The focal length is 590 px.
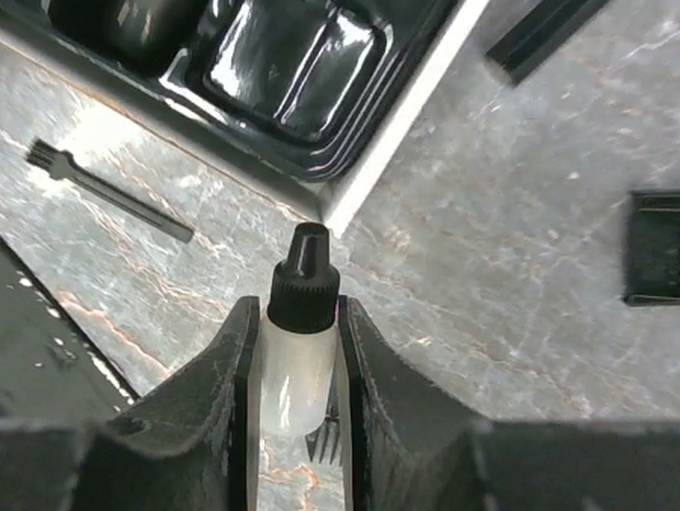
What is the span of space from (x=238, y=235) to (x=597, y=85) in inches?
6.47

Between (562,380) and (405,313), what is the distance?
7.9cm

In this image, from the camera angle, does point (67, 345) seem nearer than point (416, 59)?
No

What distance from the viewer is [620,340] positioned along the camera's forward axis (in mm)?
274

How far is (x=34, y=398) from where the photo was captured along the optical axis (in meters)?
0.277

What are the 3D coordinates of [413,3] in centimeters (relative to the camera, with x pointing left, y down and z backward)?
(-2.4, -8.2, -19.1)

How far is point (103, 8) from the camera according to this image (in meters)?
0.196

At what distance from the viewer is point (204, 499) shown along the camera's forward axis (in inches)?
2.60

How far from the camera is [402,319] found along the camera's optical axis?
0.889 feet

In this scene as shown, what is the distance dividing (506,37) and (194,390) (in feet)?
0.652

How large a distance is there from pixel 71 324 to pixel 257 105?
0.145m

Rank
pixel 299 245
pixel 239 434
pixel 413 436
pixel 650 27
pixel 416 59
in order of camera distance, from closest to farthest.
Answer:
1. pixel 413 436
2. pixel 239 434
3. pixel 299 245
4. pixel 416 59
5. pixel 650 27

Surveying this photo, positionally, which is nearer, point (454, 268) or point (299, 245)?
point (299, 245)

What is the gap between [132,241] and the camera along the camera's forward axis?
261mm

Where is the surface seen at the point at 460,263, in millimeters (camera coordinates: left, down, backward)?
(-53, 3, -265)

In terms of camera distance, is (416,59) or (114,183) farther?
(114,183)

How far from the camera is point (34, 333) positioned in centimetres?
27.0

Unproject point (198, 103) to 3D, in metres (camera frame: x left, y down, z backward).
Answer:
(0.048, -0.051, -0.195)

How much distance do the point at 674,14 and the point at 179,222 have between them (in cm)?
22.3

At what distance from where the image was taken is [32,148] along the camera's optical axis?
0.249 metres

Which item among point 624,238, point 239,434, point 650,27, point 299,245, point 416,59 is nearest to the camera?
point 239,434

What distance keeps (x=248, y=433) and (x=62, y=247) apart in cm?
19.2

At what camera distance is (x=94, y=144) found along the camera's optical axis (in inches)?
9.85
